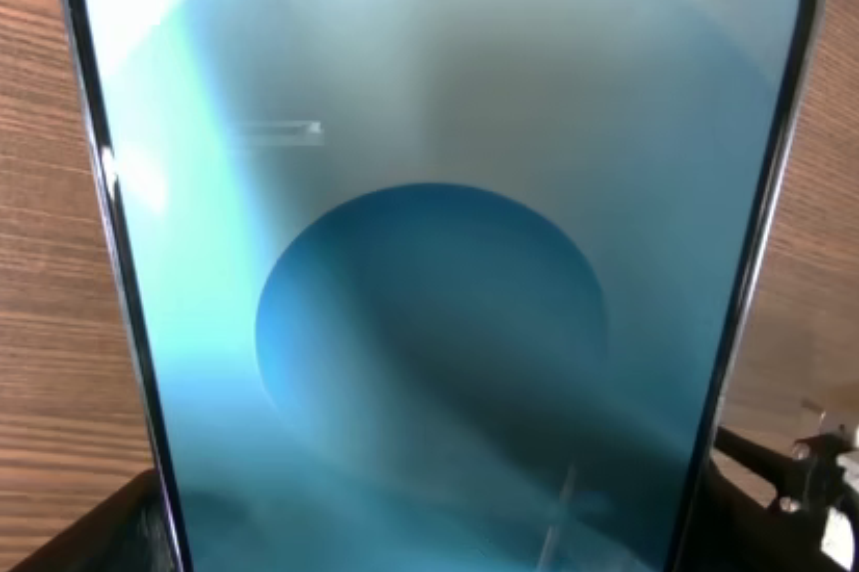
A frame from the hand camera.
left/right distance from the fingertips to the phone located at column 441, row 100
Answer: Right by 0.1 inches
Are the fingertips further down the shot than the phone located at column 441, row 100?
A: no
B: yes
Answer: B
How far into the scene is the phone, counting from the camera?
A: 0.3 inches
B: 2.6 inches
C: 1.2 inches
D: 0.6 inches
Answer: B
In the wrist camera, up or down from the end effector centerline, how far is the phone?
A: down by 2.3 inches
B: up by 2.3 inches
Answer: B
